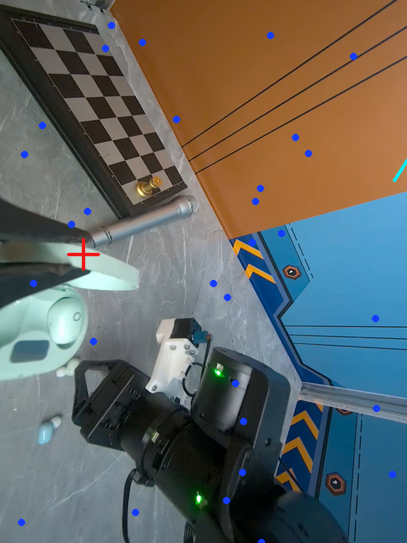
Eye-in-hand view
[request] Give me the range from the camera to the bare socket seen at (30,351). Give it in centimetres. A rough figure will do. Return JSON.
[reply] {"answer_cm": 10}
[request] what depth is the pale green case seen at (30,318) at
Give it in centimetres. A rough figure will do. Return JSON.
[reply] {"answer_cm": 10}
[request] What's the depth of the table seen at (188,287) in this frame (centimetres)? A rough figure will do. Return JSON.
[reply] {"answer_cm": 50}
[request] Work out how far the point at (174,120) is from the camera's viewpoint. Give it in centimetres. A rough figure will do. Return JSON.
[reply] {"answer_cm": 54}
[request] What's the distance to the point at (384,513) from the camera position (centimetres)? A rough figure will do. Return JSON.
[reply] {"answer_cm": 54}
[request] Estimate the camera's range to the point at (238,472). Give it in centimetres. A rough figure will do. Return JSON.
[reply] {"answer_cm": 17}
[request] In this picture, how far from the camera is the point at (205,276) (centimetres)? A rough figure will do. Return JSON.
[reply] {"answer_cm": 54}
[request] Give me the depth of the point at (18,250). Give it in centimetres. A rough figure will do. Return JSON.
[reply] {"answer_cm": 8}
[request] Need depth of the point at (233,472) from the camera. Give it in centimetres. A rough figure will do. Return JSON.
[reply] {"answer_cm": 17}
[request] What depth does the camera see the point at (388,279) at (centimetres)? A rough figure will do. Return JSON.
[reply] {"answer_cm": 50}
